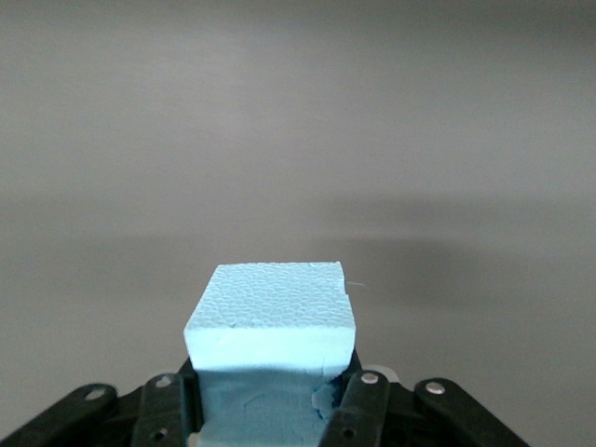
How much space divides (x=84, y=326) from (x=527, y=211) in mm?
546

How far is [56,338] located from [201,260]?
0.226 m

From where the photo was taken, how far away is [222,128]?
38.8cm

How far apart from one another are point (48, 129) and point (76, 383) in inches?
12.80

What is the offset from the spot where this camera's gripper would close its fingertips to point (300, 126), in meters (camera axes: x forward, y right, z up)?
(0.219, 0.010, 0.170)

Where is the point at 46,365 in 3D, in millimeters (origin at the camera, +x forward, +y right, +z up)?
(470, -335, -181)

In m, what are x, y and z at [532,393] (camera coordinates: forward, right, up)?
(0.447, 0.289, -0.207)

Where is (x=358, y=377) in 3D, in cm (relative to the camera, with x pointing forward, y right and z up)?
(11.7, 1.9, -4.9)

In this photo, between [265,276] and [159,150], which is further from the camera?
[159,150]

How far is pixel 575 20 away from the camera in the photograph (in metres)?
0.348

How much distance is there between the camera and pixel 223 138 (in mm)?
390

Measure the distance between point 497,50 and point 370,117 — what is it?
0.140 m

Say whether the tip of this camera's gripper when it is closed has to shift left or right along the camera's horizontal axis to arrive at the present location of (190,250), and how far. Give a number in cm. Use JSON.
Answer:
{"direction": "left", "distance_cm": 11.9}

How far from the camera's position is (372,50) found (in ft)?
1.189

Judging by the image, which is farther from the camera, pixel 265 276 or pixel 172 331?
pixel 172 331

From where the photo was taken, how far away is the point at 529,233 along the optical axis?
0.399 m

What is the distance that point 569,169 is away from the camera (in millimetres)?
380

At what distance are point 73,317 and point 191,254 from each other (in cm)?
18.0

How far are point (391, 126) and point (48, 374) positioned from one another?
0.533 m

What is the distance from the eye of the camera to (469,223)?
399 millimetres

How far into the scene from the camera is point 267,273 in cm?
15.7

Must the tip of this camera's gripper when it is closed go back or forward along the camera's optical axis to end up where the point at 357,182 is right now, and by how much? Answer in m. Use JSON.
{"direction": "forward", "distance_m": 0.231}

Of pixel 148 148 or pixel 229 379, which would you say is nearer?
pixel 229 379

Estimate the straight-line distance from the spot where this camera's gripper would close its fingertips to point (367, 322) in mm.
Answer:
289

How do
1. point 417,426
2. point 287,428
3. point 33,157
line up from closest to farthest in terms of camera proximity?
1. point 417,426
2. point 287,428
3. point 33,157

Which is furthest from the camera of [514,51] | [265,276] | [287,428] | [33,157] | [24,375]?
[24,375]

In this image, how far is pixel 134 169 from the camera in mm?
403
